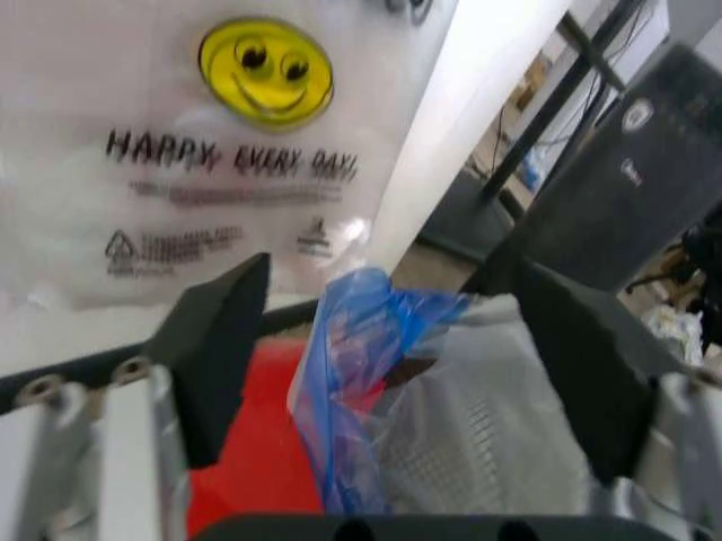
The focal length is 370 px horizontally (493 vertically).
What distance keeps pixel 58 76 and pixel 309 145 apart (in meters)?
0.183

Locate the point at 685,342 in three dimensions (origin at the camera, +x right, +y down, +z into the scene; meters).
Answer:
(1.826, 0.296, 2.037)

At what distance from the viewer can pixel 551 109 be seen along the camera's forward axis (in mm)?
1406

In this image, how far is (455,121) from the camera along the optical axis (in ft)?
1.886

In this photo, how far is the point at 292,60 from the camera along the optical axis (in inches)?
11.19

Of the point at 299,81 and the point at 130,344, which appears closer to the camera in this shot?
the point at 299,81

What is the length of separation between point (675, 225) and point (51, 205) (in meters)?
0.889

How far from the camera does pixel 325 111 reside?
32.8 cm

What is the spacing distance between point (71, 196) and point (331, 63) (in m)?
0.203

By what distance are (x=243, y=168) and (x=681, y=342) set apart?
8.506 feet

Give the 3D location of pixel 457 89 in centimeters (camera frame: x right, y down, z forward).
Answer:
(14.1, -19.7, 52.5)

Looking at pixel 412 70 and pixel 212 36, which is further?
pixel 412 70

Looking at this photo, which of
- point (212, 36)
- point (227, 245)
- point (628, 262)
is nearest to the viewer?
point (212, 36)

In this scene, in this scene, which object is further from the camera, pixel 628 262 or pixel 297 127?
pixel 628 262

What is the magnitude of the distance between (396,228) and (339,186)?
31.6 centimetres

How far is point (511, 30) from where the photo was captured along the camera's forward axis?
0.513m

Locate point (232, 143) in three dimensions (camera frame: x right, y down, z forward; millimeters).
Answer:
(-102, -77, 293)

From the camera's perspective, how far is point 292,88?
0.976 ft

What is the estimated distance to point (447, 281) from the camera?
1117 mm

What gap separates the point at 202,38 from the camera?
0.242 metres

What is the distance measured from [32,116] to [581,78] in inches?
62.48

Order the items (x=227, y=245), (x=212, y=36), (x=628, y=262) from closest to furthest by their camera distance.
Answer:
(x=212, y=36), (x=227, y=245), (x=628, y=262)

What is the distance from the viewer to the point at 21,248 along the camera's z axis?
24.4cm
